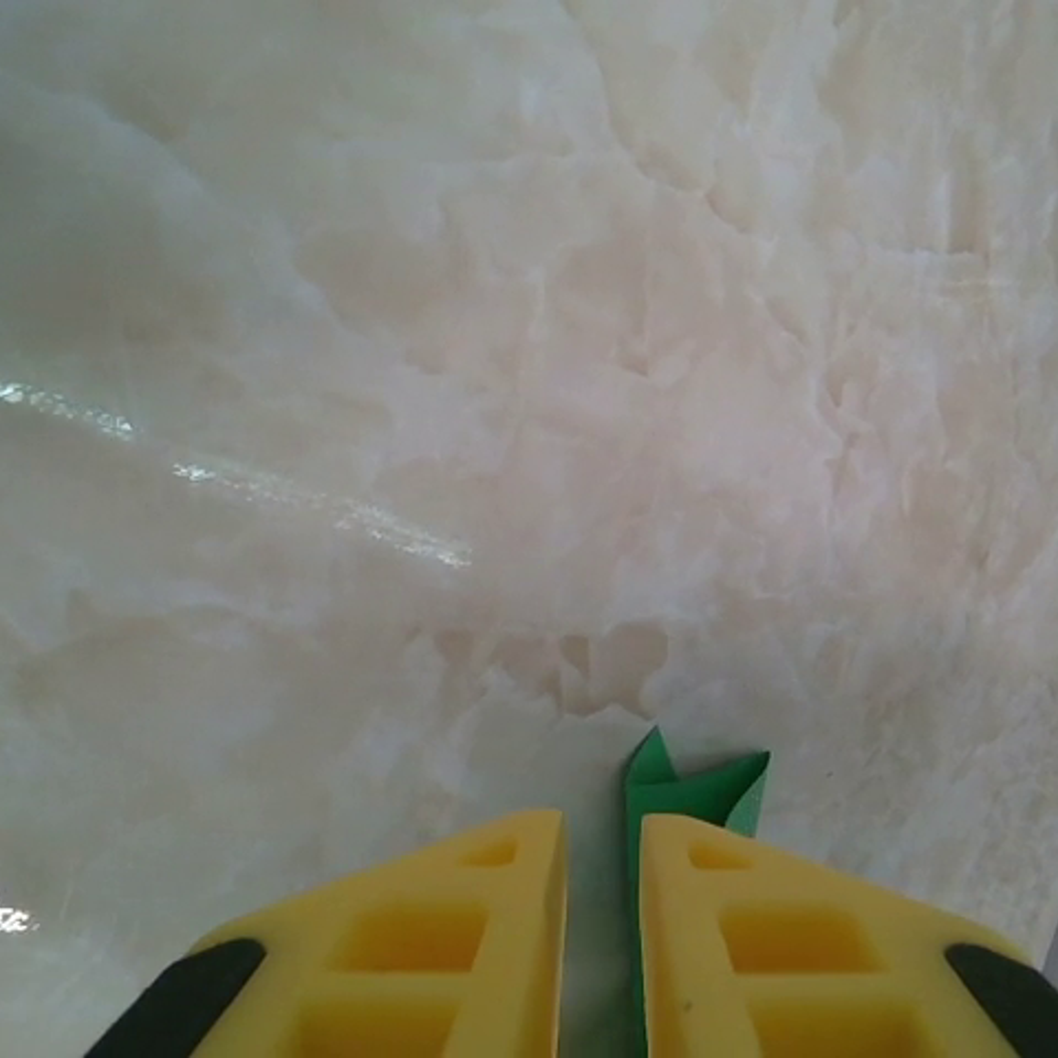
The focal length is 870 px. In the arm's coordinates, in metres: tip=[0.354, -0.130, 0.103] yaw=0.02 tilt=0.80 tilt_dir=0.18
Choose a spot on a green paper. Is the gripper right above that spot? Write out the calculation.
Green paper: at (724, 794)
Spot straight below the gripper: (244, 611)
Gap right in the picture ≈ 0.135 m
Gap up in the picture ≈ -0.103 m
Picture right, in the arm's axes = (cos(yaw), sin(yaw)) = (cos(0.02), sin(0.02)) = (1.000, 0.020)
Picture up, in the arm's axes = (-sin(yaw), cos(yaw)) = (-0.020, 1.000)
Move = gap right * picture right + gap up * picture up = 0.135 * (1.000, 0.020) + (-0.103) * (-0.020, 1.000) = (0.137, -0.100) m
Target = tip + move = (0.354, -0.130) + (0.137, -0.100) = (0.491, -0.230) m
Length of the move = sqrt(0.137^2 + (-0.100)^2) = 0.170 m
Lined up (within 0.02 m)? 0.170 >= 0.02, so no
